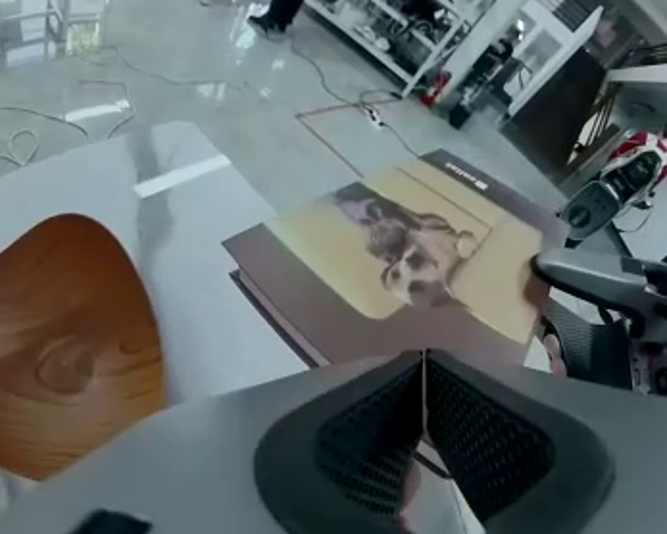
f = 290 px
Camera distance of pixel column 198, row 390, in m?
0.3 metres.
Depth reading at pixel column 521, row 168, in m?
2.7 metres.
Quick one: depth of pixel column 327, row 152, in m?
1.4 metres.
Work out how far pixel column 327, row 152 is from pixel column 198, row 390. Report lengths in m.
1.3 metres.
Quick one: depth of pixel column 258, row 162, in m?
1.2 metres.
